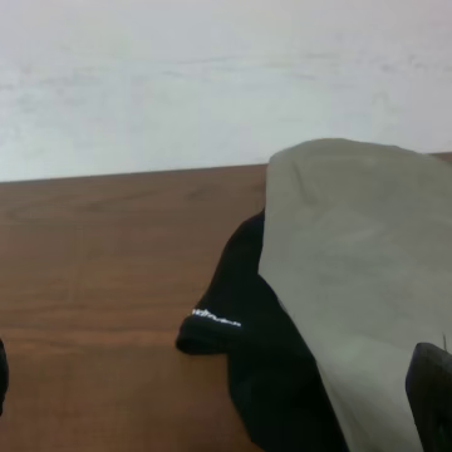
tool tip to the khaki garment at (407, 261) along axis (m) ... 0.203
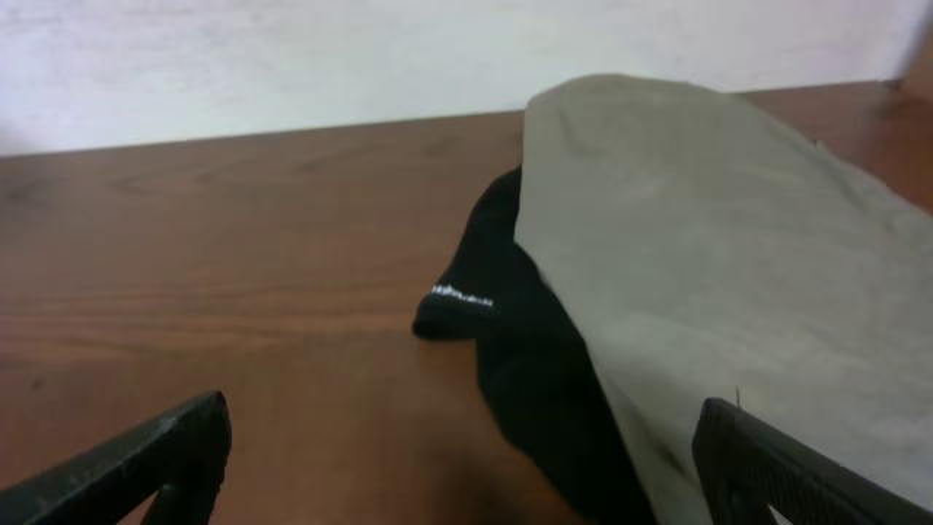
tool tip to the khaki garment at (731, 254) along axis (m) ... 0.171
